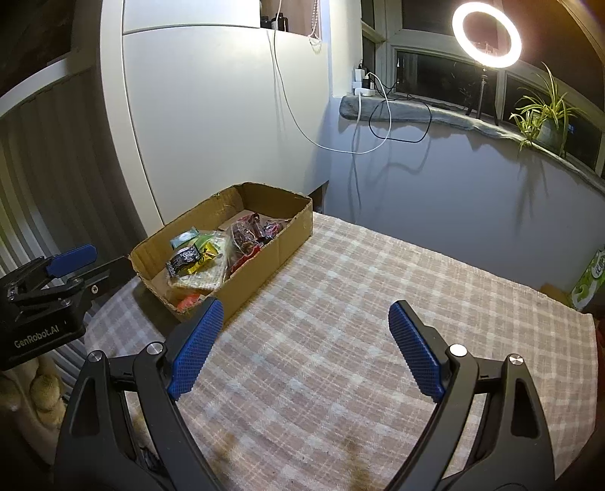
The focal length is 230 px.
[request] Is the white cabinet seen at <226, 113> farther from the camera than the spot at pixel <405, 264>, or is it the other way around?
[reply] The white cabinet seen at <226, 113>.
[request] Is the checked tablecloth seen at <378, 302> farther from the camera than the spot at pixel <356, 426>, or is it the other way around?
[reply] The checked tablecloth seen at <378, 302>.
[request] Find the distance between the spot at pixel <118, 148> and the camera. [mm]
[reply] ~240 mm.
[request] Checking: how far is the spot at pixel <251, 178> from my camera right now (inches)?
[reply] ~20.8 in.
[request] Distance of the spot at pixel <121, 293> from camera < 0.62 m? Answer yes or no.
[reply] Yes.
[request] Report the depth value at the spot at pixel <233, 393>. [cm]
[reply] ~18.9 cm.
